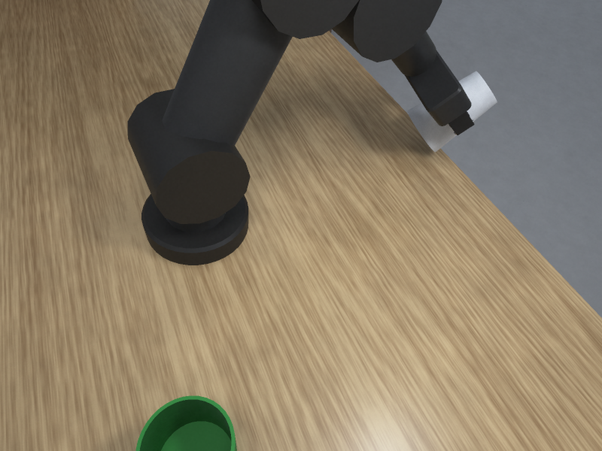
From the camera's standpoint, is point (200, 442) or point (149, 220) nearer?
point (200, 442)

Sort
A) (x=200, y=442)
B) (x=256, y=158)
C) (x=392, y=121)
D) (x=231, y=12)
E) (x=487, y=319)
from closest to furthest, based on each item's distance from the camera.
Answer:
(x=231, y=12)
(x=200, y=442)
(x=487, y=319)
(x=256, y=158)
(x=392, y=121)

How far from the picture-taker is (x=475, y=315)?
0.504 metres

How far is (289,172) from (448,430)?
403 millimetres

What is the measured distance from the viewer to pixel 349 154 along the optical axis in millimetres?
672

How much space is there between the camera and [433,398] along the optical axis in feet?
1.428

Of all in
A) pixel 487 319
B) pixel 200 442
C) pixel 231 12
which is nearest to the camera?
pixel 231 12

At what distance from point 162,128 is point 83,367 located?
0.262 meters

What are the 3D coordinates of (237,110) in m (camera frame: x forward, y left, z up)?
(0.391, 0.062, 0.112)

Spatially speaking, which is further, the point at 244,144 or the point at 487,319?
the point at 244,144

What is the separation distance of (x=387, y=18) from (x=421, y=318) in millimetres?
336

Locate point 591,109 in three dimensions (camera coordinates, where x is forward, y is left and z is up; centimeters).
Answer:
(226.7, -163.3, 65.4)

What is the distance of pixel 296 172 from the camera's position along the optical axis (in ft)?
2.076

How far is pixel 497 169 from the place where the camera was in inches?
73.17

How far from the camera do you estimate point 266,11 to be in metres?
0.314

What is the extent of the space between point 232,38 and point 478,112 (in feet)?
1.404

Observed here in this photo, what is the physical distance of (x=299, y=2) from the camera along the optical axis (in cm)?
32.2

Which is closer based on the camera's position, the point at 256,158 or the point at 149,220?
the point at 149,220

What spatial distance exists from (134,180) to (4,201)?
165mm

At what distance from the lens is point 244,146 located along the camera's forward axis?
0.659 meters

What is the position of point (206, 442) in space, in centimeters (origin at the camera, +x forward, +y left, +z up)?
(38.4, 9.0, -20.7)

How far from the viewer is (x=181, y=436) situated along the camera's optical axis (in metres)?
0.385

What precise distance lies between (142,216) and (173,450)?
27.1 centimetres
